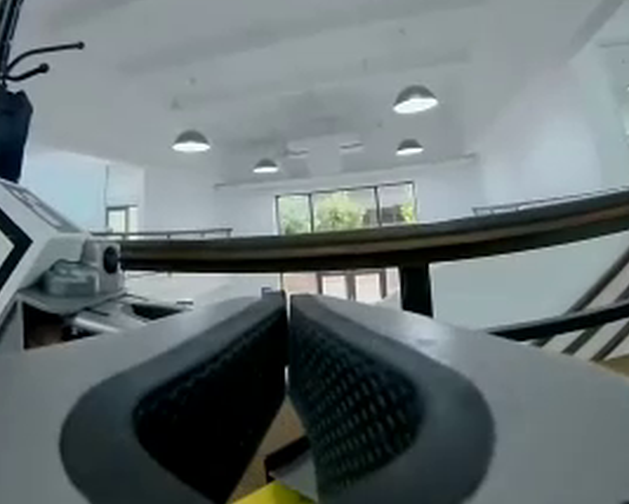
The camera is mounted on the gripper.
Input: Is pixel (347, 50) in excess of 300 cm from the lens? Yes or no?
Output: yes
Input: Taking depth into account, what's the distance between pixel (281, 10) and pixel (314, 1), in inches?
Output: 17.1 in
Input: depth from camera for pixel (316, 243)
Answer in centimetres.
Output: 77.9 cm
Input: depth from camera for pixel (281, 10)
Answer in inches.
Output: 140.1 in
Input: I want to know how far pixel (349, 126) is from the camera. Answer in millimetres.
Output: 6288 mm
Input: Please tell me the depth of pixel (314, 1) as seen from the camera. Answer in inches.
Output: 135.6 in
